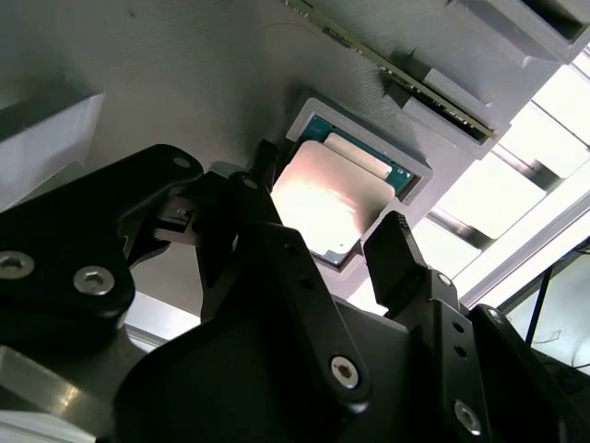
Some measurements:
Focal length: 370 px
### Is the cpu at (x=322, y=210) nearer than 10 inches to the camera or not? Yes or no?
Yes

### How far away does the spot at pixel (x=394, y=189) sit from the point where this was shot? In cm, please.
14.3

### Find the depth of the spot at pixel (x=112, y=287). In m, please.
0.064

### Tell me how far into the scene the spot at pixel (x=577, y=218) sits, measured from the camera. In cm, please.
17.3

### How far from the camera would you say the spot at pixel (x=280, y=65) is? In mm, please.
132

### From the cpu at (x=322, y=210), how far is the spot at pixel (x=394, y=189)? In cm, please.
2.9

